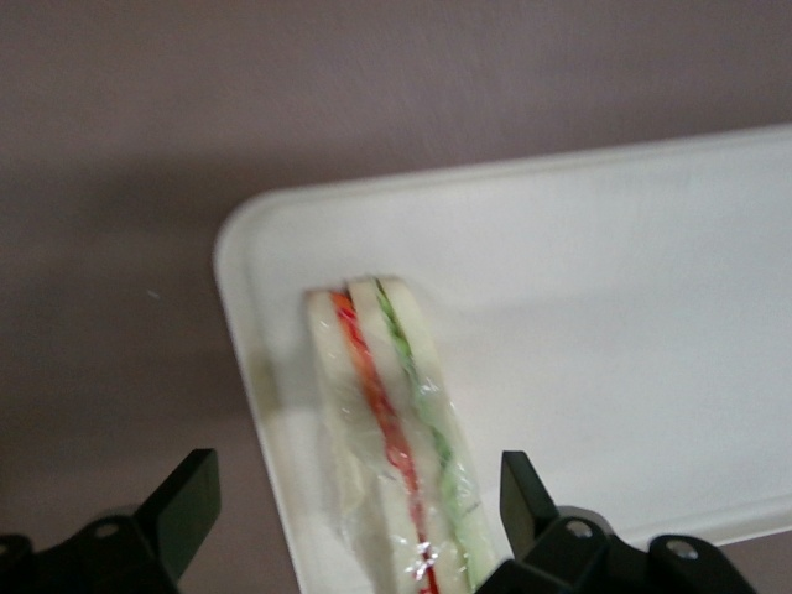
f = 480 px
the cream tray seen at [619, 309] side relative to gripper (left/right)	right
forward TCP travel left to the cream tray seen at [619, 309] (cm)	10.1
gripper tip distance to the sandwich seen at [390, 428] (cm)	3.7
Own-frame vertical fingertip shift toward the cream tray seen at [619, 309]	up
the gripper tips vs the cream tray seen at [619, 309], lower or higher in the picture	lower
